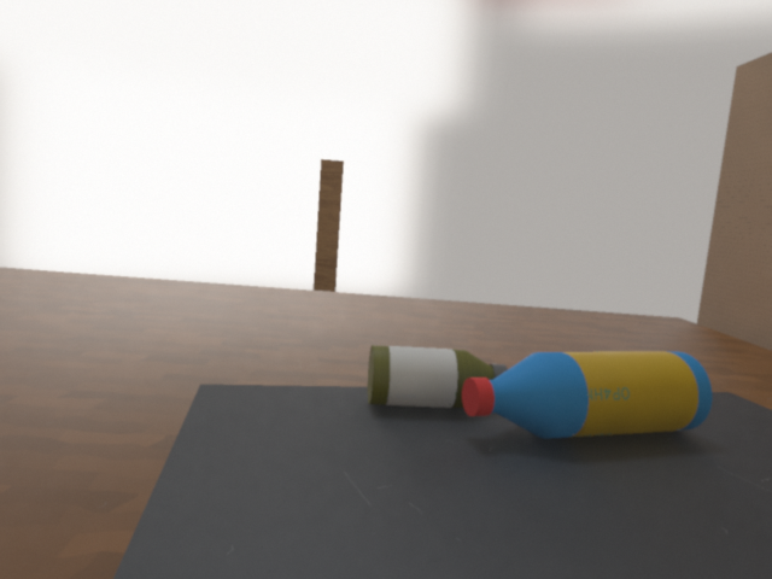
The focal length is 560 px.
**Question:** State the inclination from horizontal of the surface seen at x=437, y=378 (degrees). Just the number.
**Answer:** 74

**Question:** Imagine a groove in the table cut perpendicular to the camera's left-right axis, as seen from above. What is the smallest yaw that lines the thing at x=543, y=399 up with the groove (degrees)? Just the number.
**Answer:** 72

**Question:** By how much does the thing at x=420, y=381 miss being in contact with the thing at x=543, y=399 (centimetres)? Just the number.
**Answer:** 1.5

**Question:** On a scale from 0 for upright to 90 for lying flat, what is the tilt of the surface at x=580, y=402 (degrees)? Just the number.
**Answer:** 9

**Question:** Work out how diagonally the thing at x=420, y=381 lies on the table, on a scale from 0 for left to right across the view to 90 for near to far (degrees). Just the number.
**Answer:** 6

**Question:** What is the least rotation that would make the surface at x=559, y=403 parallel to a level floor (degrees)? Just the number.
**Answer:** 84

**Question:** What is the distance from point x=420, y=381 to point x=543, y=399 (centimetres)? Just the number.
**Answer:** 10.8

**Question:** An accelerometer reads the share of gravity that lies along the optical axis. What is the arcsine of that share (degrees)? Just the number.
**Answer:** 8

